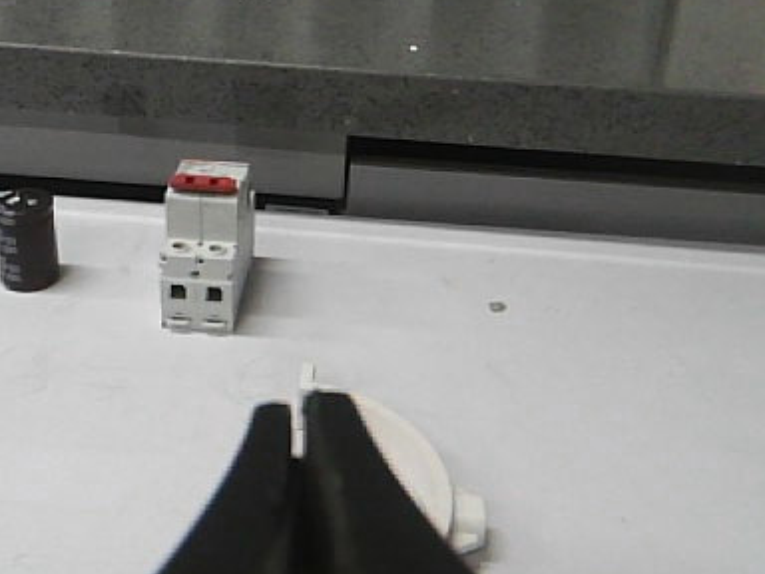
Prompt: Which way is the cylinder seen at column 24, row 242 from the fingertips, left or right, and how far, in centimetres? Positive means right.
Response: -14.3

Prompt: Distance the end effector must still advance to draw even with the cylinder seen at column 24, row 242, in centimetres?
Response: 36.1

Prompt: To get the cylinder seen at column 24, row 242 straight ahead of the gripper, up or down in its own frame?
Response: down

